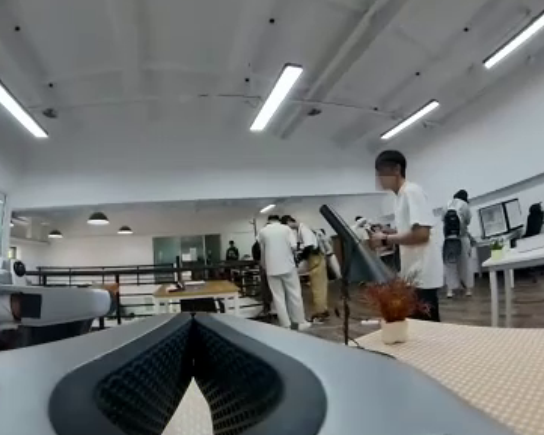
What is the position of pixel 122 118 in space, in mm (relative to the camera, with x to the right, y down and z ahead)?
(-2534, -1772, 3155)

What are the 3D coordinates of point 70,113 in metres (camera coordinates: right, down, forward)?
(-3.256, -1.753, 2.533)

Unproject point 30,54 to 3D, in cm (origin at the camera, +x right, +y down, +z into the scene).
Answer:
(-277.5, -203.0, 130.3)

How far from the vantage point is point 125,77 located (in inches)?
91.86

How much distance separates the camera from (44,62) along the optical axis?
1.509 meters

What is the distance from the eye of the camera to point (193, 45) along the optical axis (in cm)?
226.7

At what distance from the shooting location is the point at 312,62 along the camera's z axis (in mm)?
3025

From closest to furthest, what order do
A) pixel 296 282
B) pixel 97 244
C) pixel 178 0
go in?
pixel 178 0 < pixel 296 282 < pixel 97 244

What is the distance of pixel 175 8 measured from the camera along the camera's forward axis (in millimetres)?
1702

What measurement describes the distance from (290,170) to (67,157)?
14.332 ft

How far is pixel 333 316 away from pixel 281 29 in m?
4.038

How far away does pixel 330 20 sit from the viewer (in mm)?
2314

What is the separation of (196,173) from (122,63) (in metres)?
2.193

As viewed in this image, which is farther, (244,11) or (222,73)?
(222,73)

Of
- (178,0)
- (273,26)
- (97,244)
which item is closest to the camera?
(178,0)

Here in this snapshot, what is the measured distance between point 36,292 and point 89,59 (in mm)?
3376

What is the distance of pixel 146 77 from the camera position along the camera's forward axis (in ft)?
8.231

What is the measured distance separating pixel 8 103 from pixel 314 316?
4.789m

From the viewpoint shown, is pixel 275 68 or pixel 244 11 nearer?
pixel 244 11

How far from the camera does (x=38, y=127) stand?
161.1 centimetres

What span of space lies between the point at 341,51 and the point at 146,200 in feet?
12.149

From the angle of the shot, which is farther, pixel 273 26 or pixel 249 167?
pixel 249 167

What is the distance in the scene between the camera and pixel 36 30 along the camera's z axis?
3.620 feet
